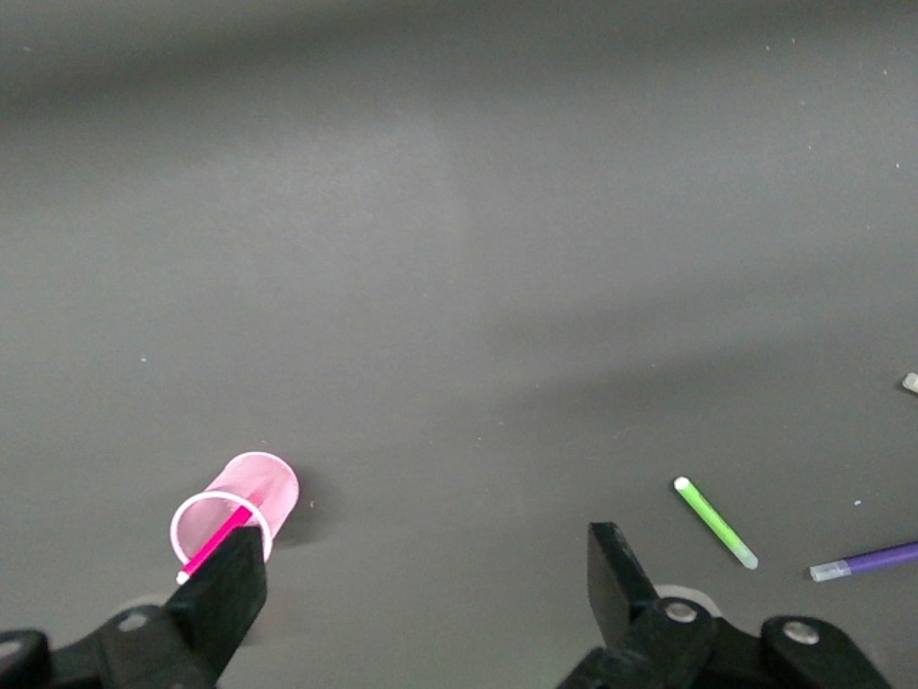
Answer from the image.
Camera view: the pink cup left or right of the gripper?
A: left
B: right
-> A
How far away along the pointing direction is the pink cup from the gripper fingertips?
A: 56.6 cm
B: 37.0 cm
-> B
